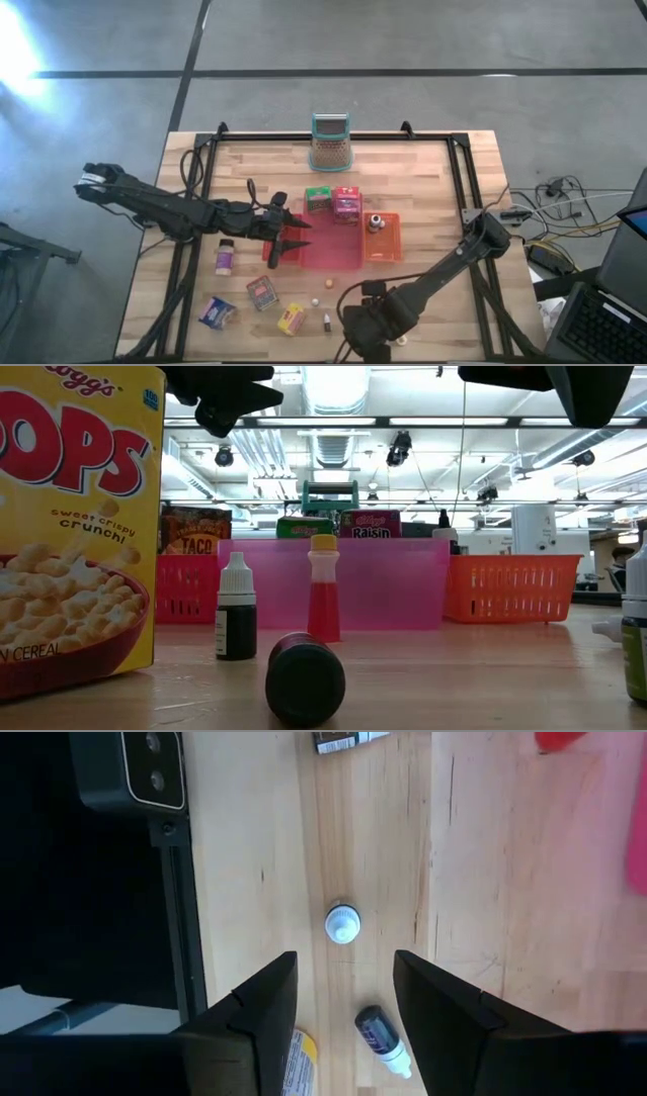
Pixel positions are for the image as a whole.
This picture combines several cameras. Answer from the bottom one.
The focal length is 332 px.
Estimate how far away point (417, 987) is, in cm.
8.6
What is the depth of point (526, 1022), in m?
0.062
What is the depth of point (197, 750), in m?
0.189
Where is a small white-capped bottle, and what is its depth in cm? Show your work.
Pixel: (340, 924)
Edge pixels: (324, 923), (360, 923)
Apparent size = 360 - 324 = 36 px
Real size ≈ 1.8 cm
Distance = focal length · real size / apparent size = 332 · 1.8 / 36 = 16.6 cm
